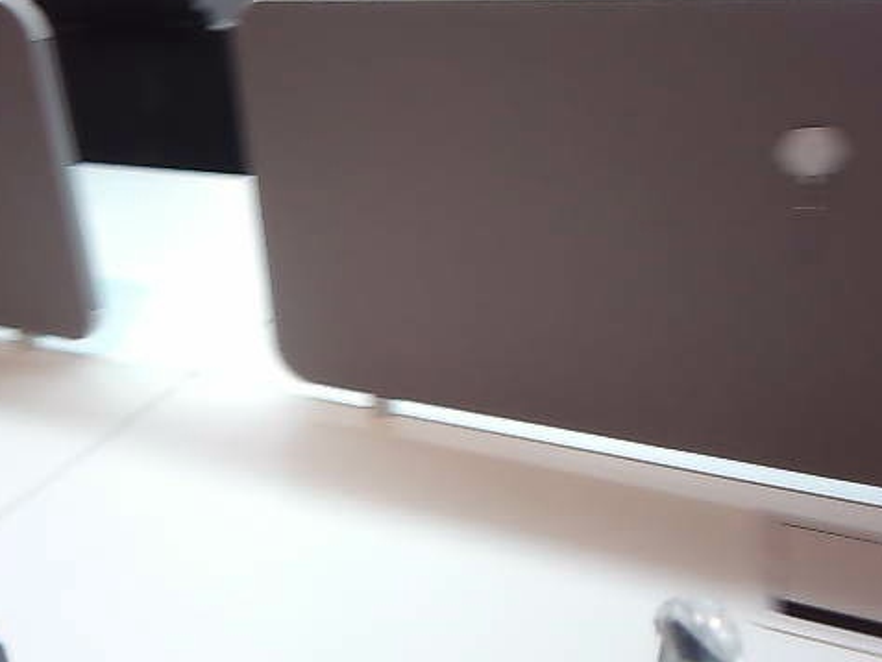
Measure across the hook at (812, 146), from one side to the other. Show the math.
True size ≈ 3.4 cm
Edges: (812, 126), (812, 182)
Size in the image = 182 - 126 = 56 px
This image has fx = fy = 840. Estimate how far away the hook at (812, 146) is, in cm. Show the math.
Depth = focal length · true size / size in the image = 840 · 3.4 / 56 = 51.0 cm
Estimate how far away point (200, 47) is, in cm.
179.3
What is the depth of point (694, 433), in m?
0.620
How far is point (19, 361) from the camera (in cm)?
85.4
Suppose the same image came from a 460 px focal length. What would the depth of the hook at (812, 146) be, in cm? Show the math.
Depth = focal length · true size / size in the image = 460 · 3.4 / 56 = 27.9 cm
